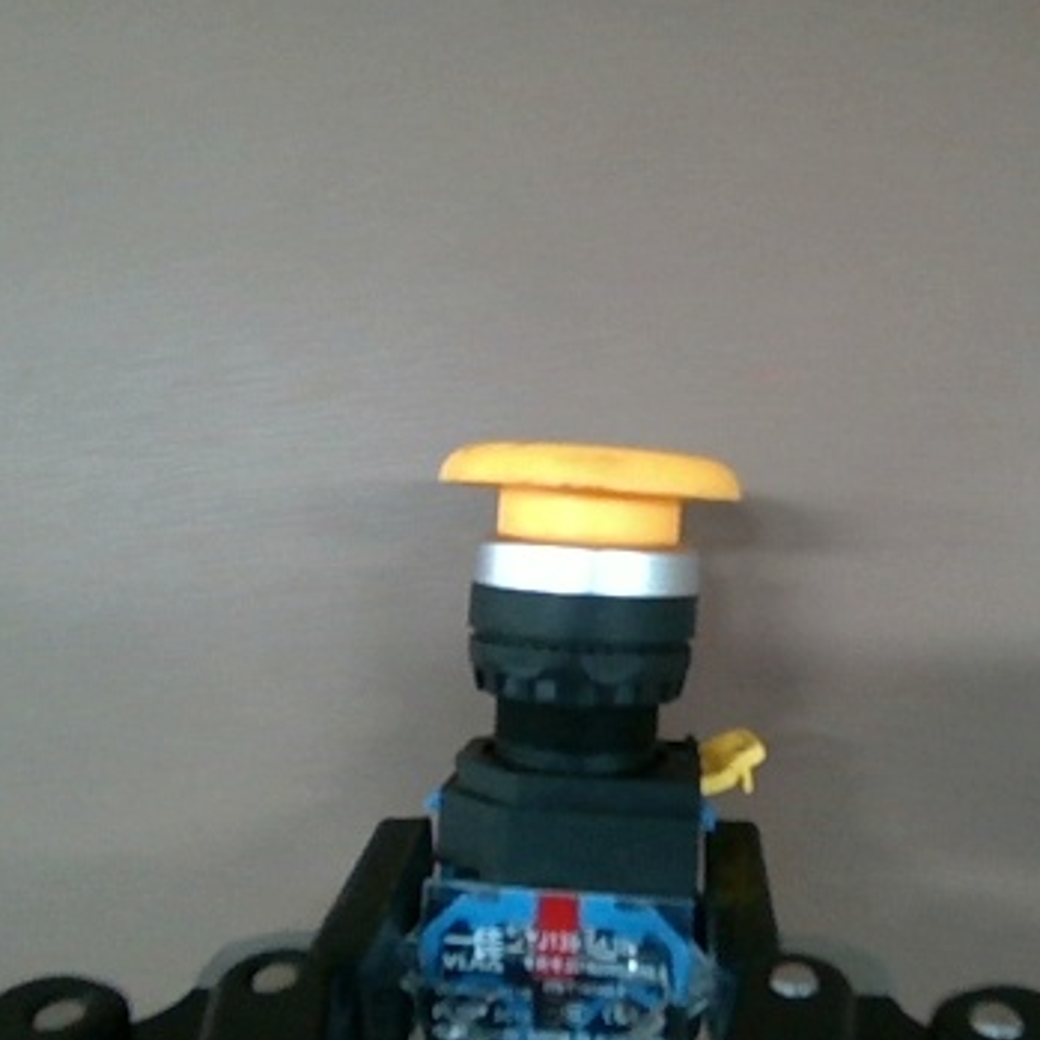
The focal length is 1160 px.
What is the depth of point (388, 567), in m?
0.184
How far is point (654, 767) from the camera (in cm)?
14.2
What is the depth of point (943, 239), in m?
0.186
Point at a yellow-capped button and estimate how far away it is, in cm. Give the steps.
Position in the image: (618, 496)
Edges: (587, 542), (593, 444)
Span in the image = sqrt((593 - 587)^2 + (542 - 444)^2) = 98 px
Real span ≈ 1.2 cm
Depth = focal length * real span / span in the image = 1160 * 1.2 / 98 = 14.2 cm
